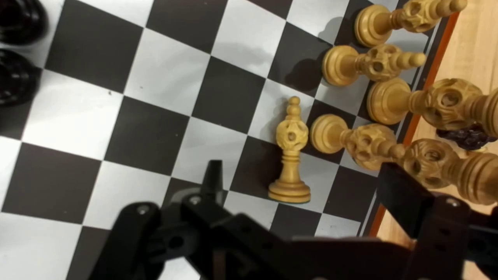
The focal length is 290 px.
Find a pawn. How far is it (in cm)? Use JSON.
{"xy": [381, 63], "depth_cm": 15.8}
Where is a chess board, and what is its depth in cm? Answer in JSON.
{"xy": [173, 74], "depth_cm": 16.9}
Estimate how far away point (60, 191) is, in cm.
15.9
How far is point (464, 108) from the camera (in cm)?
15.8
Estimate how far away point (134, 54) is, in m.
0.161
